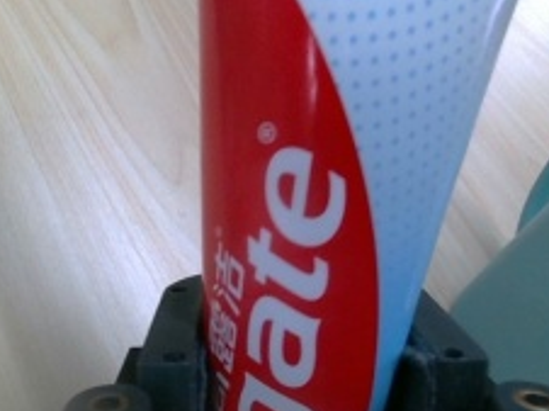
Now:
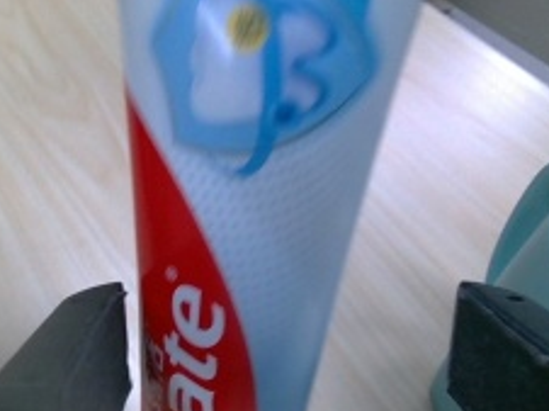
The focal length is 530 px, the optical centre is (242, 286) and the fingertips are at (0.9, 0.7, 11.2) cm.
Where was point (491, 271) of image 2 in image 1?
[530, 206]
